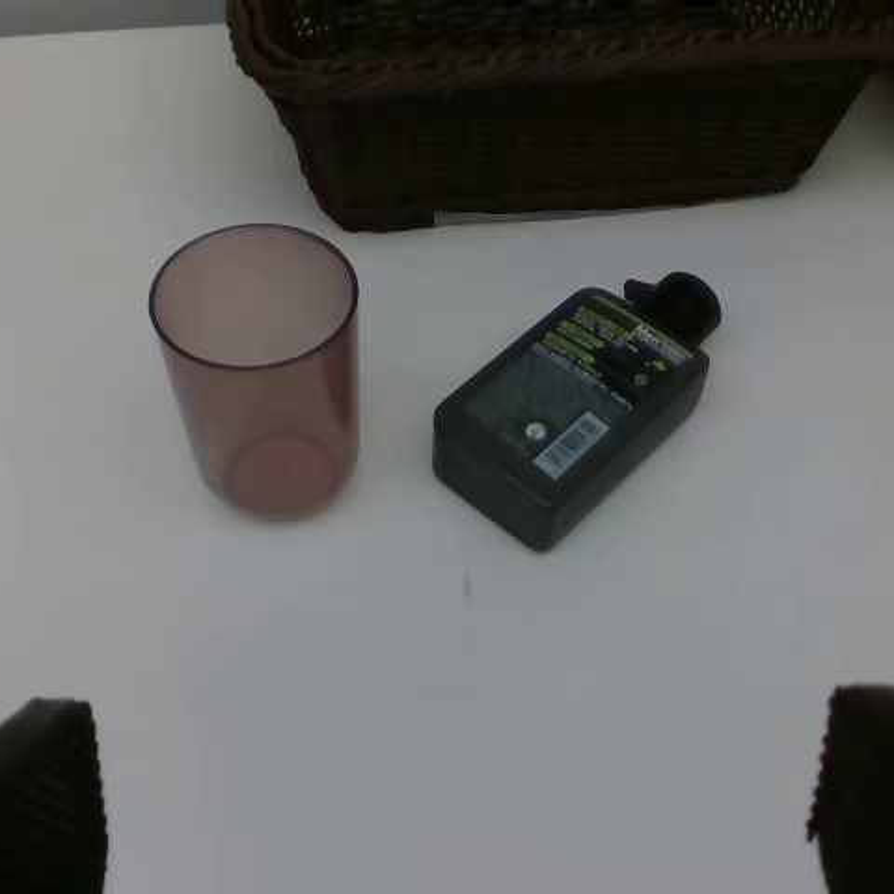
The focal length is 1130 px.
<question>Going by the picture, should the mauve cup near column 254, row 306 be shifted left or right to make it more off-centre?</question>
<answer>Left</answer>
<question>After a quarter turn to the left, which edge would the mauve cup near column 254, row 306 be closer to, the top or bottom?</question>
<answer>Bottom</answer>
